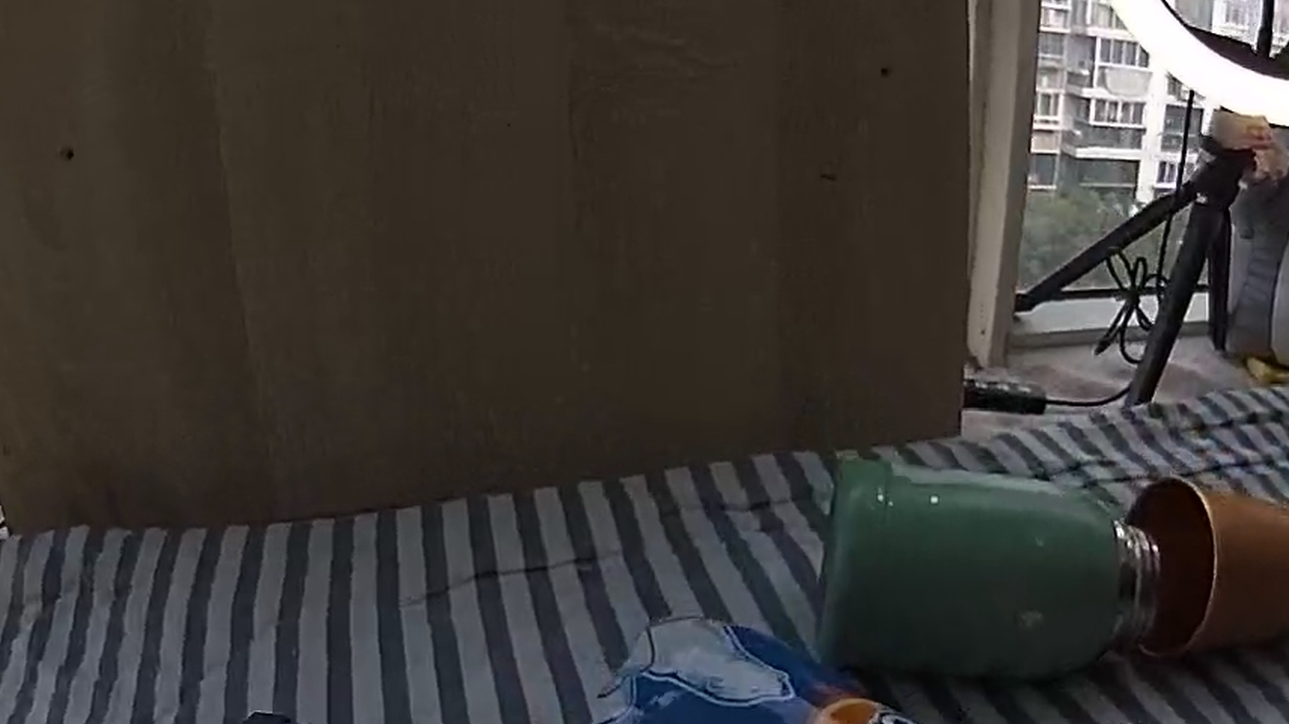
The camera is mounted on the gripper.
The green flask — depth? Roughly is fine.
31 cm
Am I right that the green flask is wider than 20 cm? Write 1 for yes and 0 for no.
0
